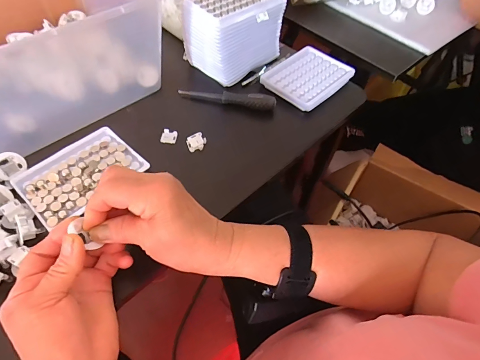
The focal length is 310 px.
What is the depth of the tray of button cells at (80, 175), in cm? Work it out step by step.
Endpoints: (28, 206), (131, 147)
Real span ~ 14.2 cm
Span in pixels = sqrt((131 - 28)**2 + (206 - 147)**2) = 119 px
Depth = focal length * real span / span in pixels = 310 * 14.2 / 119 = 37.0 cm
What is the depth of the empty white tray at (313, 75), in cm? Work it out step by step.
Endpoints: (260, 82), (355, 70)
Real span ~ 15.3 cm
Span in pixels = sqrt((355 - 260)**2 + (82 - 70)**2) = 96 px
Depth = focal length * real span / span in pixels = 310 * 15.3 / 96 = 49.4 cm
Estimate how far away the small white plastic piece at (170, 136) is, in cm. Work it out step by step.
Endpoints: (161, 134), (177, 138)
Real span ~ 2.2 cm
Span in pixels = sqrt((177 - 161)**2 + (138 - 134)**2) = 16 px
Depth = focal length * real span / span in pixels = 310 * 2.2 / 16 = 42.6 cm
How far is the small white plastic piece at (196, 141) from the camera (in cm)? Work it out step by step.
Endpoints: (187, 146), (206, 139)
Real span ~ 2.8 cm
Span in pixels = sqrt((206 - 187)**2 + (146 - 139)**2) = 20 px
Depth = focal length * real span / span in pixels = 310 * 2.8 / 20 = 43.4 cm
